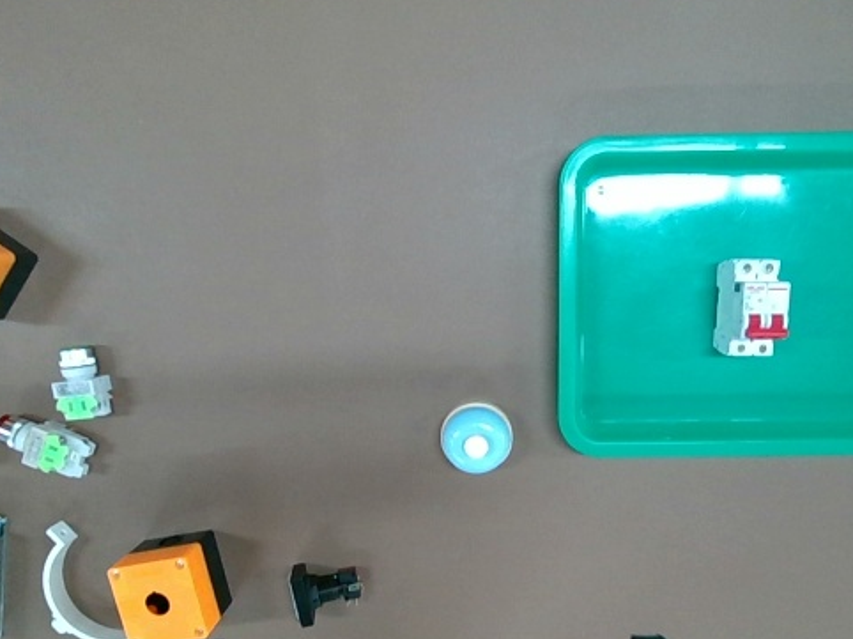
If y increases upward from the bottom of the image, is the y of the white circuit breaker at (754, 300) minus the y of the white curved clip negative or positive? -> positive
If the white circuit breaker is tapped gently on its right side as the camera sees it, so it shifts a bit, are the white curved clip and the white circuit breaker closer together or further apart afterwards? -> closer together
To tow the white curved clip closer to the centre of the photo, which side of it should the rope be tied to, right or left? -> right
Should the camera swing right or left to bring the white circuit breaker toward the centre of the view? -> right
